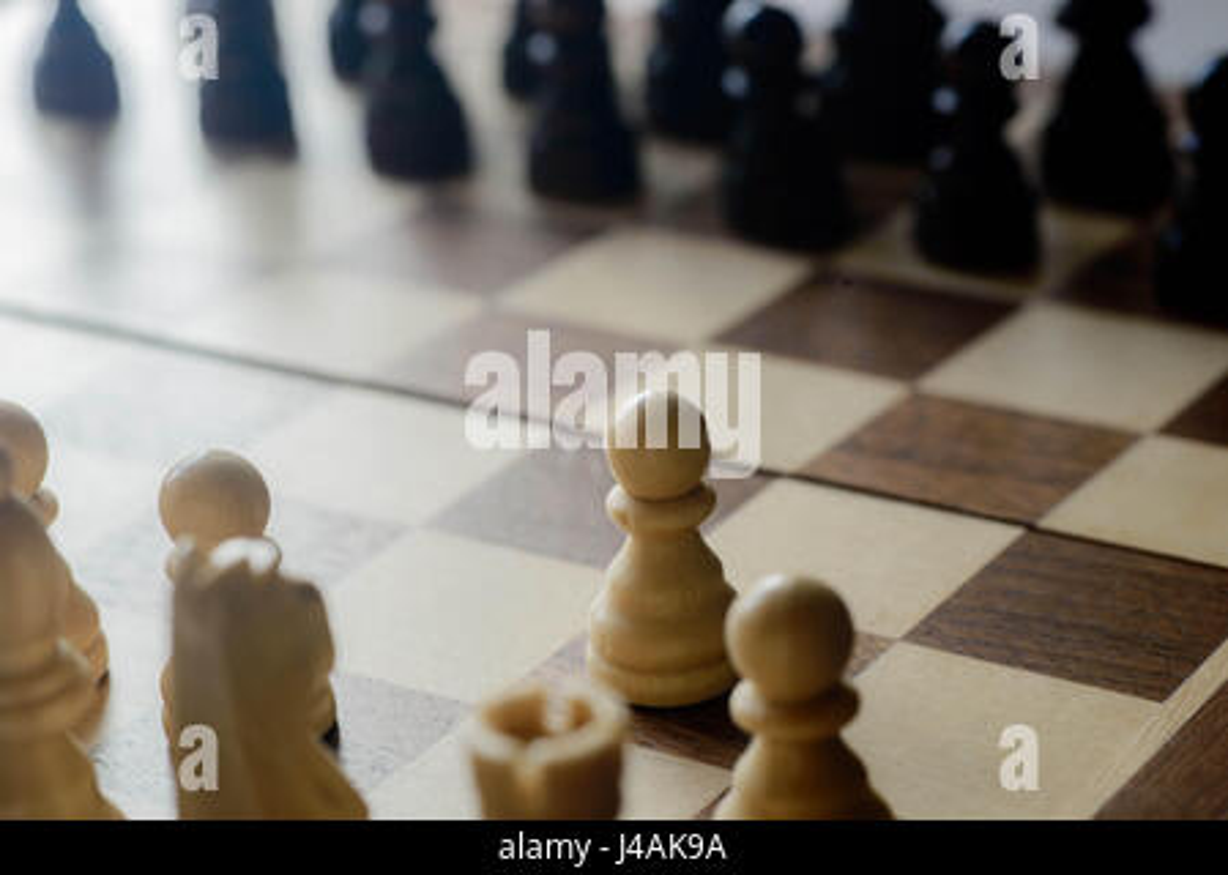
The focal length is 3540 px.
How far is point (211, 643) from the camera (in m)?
0.407
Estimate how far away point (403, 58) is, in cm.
64.1
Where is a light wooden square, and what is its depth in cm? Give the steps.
Position in the image: (657, 285)
Opposite edges: (510, 291), (805, 274)
Apparent span = √((805 − 510)² + (291 − 274)²) = 295 px
True span ≈ 4.9 cm
Distance = focal length × true span / apparent span = 3540 × 4.9 / 295 = 58.8 cm
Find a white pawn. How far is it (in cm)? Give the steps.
Position in the image: (660, 564)
Opposite edges: (660, 392), (663, 706)
Apparent span = √((663 − 660)² + (706 − 392)²) = 314 px
True span ≈ 4.0 cm
Distance = focal length × true span / apparent span = 3540 × 4.0 / 314 = 45.1 cm
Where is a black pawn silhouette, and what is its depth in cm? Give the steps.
Position in the image: (977, 168)
Opposite edges: (972, 23), (980, 269)
Apparent span = √((980 − 972)² + (269 − 23)²) = 246 px
True span ≈ 4.1 cm
Distance = focal length × true span / apparent span = 3540 × 4.1 / 246 = 59.0 cm
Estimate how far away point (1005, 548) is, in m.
0.488
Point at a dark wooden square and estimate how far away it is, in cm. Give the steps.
Position in the image: (972, 458)
Opposite edges: (810, 463), (1111, 460)
Apparent span = √((1111 − 810)² + (463 − 460)²) = 301 px
True span ≈ 4.4 cm
Distance = focal length × true span / apparent span = 3540 × 4.4 / 301 = 51.7 cm
